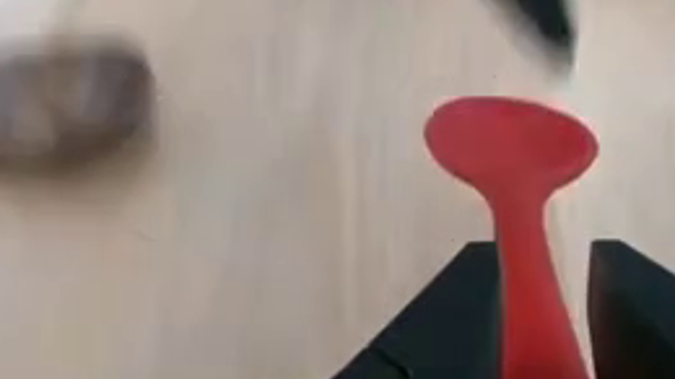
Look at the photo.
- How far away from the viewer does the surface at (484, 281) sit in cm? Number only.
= 9.0
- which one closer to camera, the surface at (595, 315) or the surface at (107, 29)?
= surface at (595, 315)
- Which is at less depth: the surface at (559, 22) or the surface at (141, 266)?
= surface at (559, 22)
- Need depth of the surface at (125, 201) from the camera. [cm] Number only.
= 28.7
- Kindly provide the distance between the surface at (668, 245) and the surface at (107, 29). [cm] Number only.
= 23.5
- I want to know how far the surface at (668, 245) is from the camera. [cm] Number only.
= 26.8
